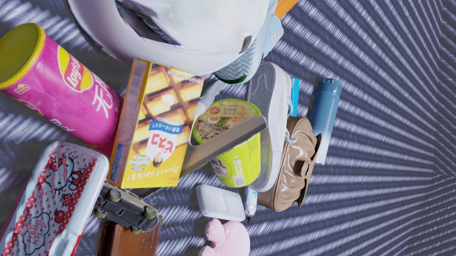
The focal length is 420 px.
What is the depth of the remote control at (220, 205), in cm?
74.3
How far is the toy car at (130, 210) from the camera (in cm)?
53.0
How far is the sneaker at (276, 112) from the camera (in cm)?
79.4
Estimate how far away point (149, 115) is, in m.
0.458
